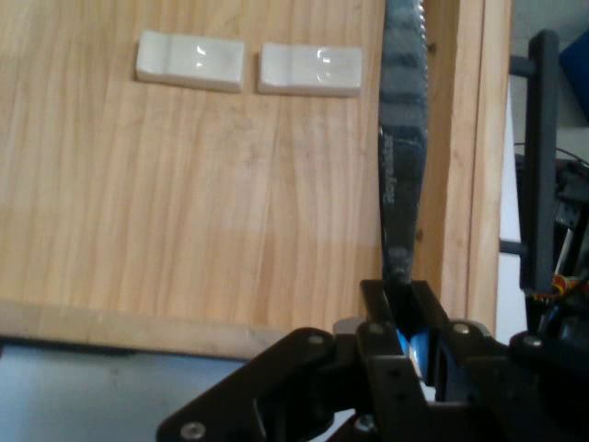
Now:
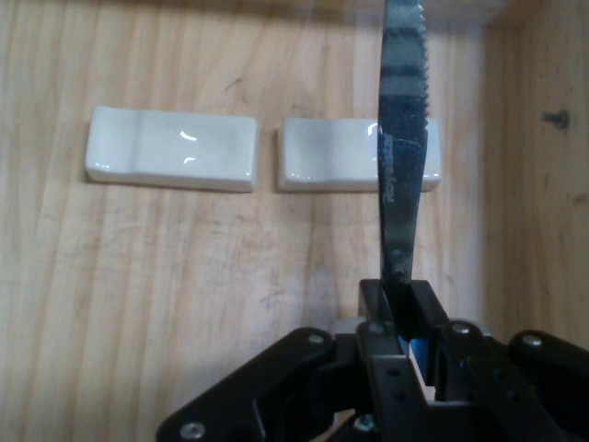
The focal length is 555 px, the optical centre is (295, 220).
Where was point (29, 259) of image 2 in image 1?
[99, 128]
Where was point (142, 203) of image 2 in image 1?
[170, 96]
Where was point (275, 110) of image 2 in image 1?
[258, 39]
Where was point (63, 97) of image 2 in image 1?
[118, 24]
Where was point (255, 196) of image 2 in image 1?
[242, 96]
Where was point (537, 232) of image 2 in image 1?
hidden
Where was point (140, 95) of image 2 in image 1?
[169, 25]
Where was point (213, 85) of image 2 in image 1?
[217, 20]
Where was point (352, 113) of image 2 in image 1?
[309, 44]
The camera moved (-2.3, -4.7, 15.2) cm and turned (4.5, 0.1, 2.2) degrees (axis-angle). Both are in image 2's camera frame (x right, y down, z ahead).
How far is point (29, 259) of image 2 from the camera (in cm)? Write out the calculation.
Same point in image 1: (99, 128)
Lens distortion: small
With the camera's turn undone = (99, 128) rotated by (-4.5, -0.1, -2.2) degrees = (97, 180)
Disparity in y = 180 − 259 = -79 px
Pixels from centre = 180 − 220 = -40 px
Depth = (focal length × move down − pixels from centre × move ahead) / disparity = (555 × (-4.7) − (-40) × 15.2) / (-79) = (-2608.5 − (-608)) / (-79) = -2000.5 / (-79) = 25.3 cm
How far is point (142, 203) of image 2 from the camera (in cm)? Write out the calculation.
Same point in image 1: (170, 96)
Lens distortion: small
With the camera's turn undone = (170, 96) rotated by (-4.5, -0.1, -2.2) degrees = (167, 146)
Disparity in y = 146 − 203 = -57 px
Pixels from centre = 146 − 220 = -74 px
Depth = (focal length × move down − pixels from centre × move ahead) / disparity = (555 × (-4.7) − (-74) × 15.2) / (-57) = (-2608.5 − (-1124.8)) / (-57) = -1483.7 / (-57) = 26.0 cm
